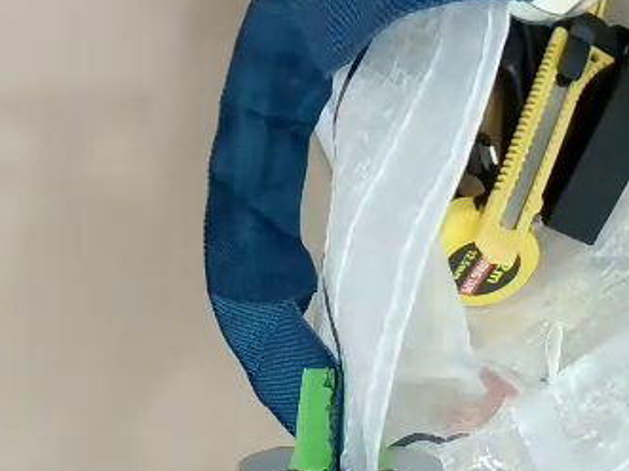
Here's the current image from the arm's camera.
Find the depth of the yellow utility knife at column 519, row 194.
24.9 cm
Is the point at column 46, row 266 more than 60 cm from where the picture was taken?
No
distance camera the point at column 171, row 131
37.0 cm
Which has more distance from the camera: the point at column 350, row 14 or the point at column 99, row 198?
The point at column 99, row 198
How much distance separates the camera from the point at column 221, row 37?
36.6 cm
